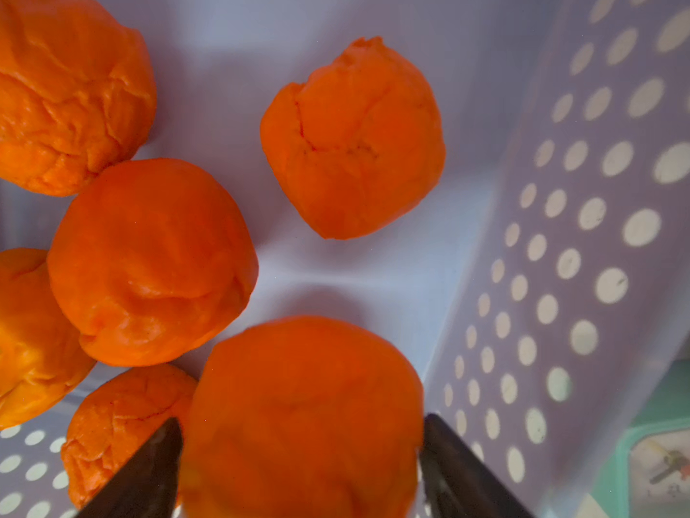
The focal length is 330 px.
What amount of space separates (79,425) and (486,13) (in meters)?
0.231

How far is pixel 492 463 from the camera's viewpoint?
0.400 feet

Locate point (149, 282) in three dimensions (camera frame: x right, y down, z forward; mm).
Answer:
(-60, 7, 93)

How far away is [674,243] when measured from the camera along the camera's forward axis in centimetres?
8.0

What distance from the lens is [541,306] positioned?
4.52 inches

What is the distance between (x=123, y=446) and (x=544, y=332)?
0.165 metres

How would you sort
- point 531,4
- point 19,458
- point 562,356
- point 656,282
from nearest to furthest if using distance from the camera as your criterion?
point 656,282, point 562,356, point 531,4, point 19,458

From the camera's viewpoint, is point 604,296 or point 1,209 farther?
point 1,209

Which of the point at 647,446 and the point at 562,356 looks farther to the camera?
the point at 647,446

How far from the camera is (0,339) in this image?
0.374ft

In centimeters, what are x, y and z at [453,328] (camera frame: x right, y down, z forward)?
(5.1, 3.1, 16.8)

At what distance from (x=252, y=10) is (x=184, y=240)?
3.78 inches

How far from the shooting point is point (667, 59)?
0.285 feet

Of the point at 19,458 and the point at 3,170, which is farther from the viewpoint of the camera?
the point at 19,458

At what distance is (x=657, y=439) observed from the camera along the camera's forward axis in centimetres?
16.8

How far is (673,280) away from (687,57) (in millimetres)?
47

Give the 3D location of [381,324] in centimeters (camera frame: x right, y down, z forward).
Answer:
(1.8, 3.1, 17.2)

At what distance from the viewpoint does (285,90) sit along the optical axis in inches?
3.82

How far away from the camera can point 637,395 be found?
3.33 inches

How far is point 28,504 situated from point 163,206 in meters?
0.167

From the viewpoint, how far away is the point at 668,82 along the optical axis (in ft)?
0.281

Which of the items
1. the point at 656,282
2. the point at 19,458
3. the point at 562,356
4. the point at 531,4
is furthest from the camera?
the point at 19,458

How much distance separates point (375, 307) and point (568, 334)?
3.27 inches
